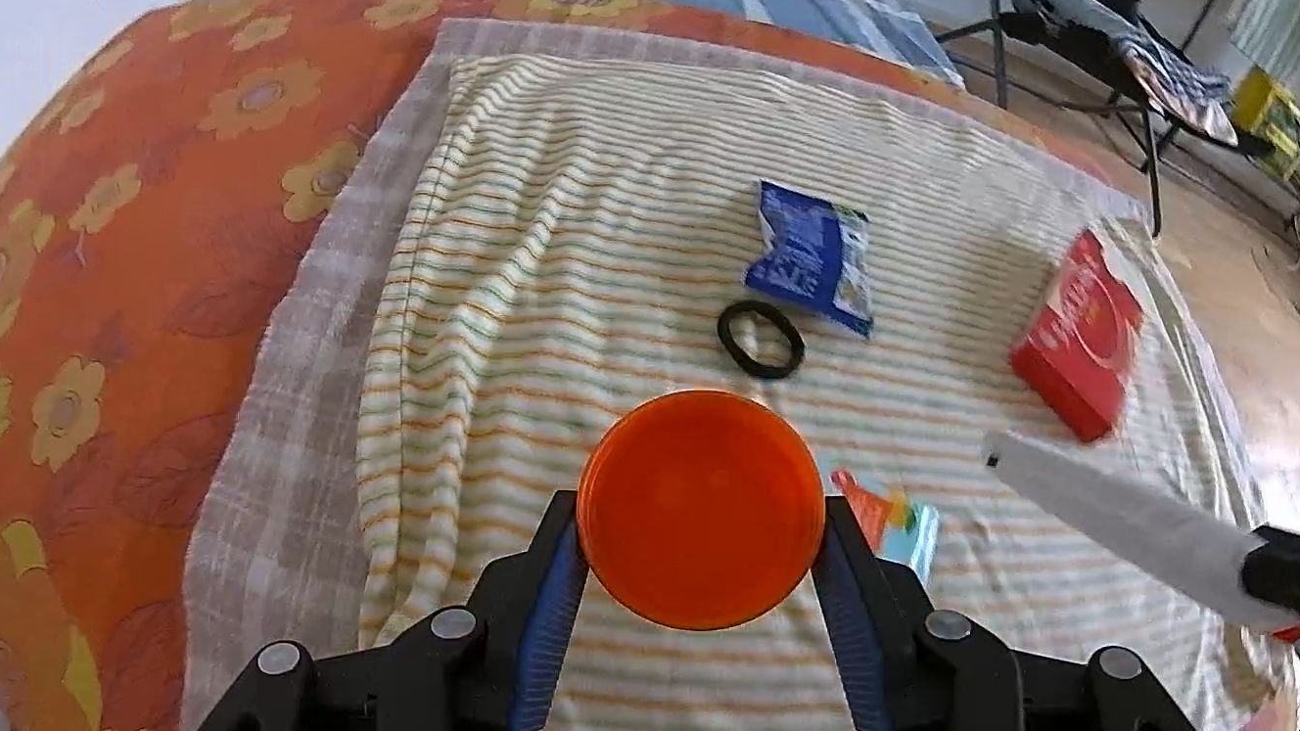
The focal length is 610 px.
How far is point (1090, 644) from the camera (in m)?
0.21
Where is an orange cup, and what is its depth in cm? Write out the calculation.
Pixel: (702, 496)
Opposite edges: (577, 510), (823, 510)
Apparent size = 823 − 577 = 246 px
Real size ≈ 4.6 cm
Distance from the camera = focal length × real size / apparent size = 610 × 4.6 / 246 = 11.4 cm
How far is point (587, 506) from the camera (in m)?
0.11
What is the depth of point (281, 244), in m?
0.26
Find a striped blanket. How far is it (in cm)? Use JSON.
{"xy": [577, 240], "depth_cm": 27.7}
